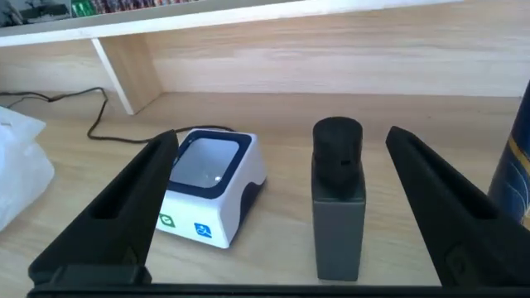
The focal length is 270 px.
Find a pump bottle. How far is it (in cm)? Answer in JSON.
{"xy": [338, 207], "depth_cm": 16.6}
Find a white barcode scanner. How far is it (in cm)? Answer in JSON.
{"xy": [207, 186], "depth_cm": 26.9}
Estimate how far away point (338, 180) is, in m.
0.167
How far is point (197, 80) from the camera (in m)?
0.570
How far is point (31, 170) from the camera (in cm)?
36.0
